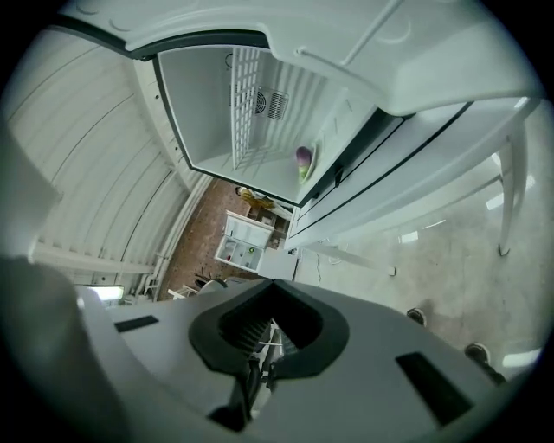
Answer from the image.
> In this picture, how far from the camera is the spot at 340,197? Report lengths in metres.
0.29 m
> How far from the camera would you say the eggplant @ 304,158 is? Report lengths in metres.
0.39 m
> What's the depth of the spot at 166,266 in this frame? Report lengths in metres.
2.18 m
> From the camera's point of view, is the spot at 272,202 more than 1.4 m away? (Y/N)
Y
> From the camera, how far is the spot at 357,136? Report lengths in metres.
0.20 m
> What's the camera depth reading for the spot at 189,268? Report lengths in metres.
2.44 m
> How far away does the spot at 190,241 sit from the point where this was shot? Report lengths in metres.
2.64 m
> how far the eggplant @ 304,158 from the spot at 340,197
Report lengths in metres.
0.18 m
